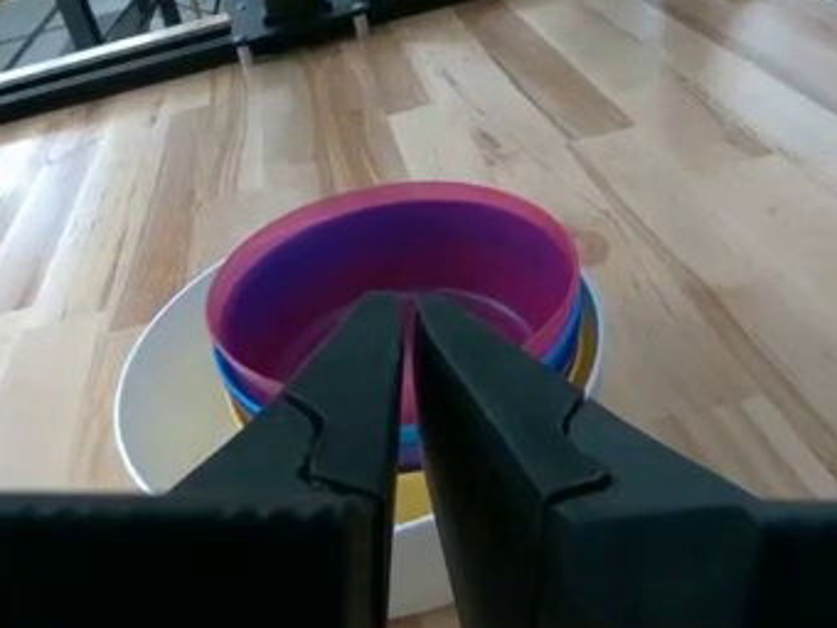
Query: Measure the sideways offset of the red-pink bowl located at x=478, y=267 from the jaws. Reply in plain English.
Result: Centering the tool tip on the red-pink bowl located at x=478, y=267 calls for a sideways translation of 1.5 in to the right.
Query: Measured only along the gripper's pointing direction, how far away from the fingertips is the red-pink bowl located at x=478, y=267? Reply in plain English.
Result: Only counting the approach direction, the red-pink bowl located at x=478, y=267 is forward of the fingertip plane by 6.1 in.
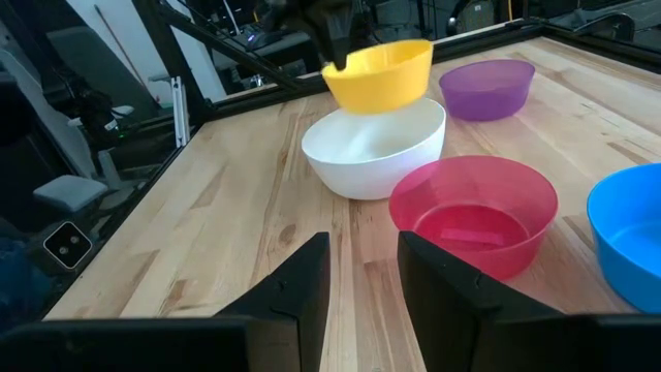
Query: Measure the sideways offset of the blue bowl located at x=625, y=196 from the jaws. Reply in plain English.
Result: Centering the tool tip on the blue bowl located at x=625, y=196 calls for a sideways translation of 7.6 in to the right.
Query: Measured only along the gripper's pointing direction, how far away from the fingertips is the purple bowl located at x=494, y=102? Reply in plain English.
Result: Only counting the approach direction, the purple bowl located at x=494, y=102 is forward of the fingertip plane by 12.8 in.
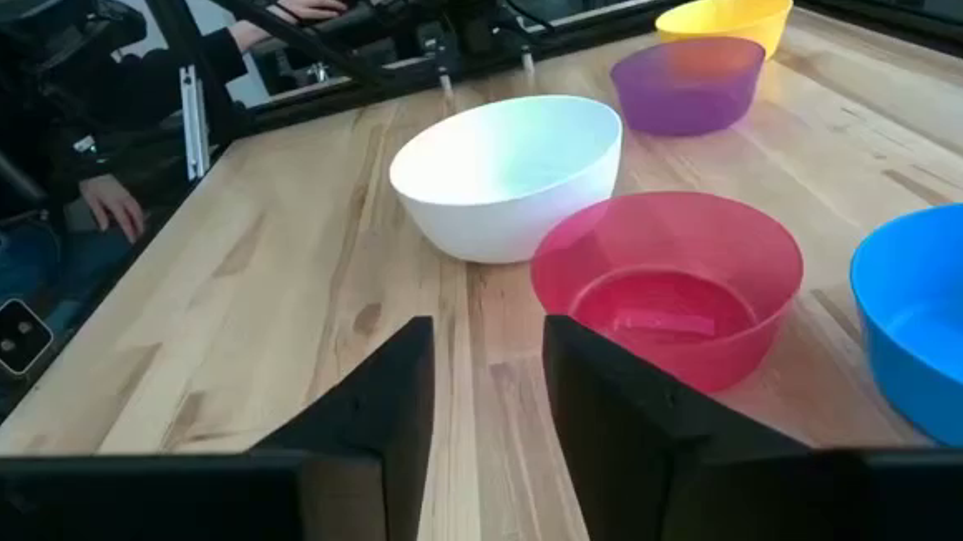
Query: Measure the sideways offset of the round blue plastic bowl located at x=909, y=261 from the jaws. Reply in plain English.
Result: Centering the tool tip on the round blue plastic bowl located at x=909, y=261 calls for a sideways translation of 7.6 in to the right.
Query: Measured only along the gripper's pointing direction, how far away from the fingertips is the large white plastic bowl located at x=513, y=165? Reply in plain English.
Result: Only counting the approach direction, the large white plastic bowl located at x=513, y=165 is forward of the fingertip plane by 12.9 in.
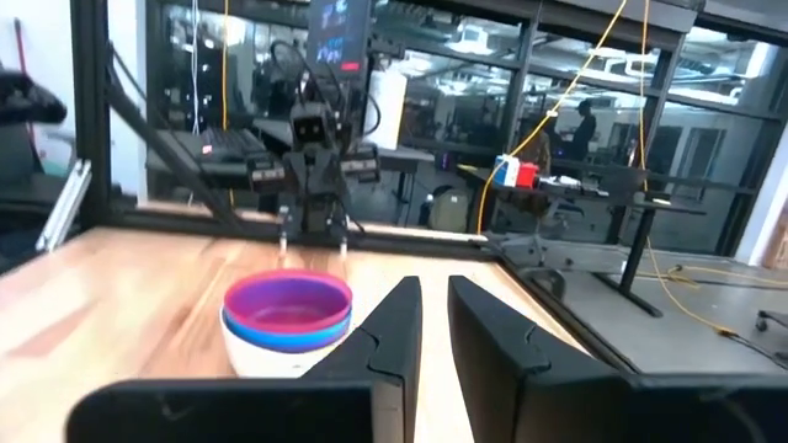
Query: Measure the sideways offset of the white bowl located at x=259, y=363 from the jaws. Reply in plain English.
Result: Centering the tool tip on the white bowl located at x=259, y=363 calls for a sideways translation of 4.9 in to the left.
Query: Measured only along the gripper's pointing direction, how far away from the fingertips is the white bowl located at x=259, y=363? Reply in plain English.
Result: Only counting the approach direction, the white bowl located at x=259, y=363 is forward of the fingertip plane by 6.3 in.
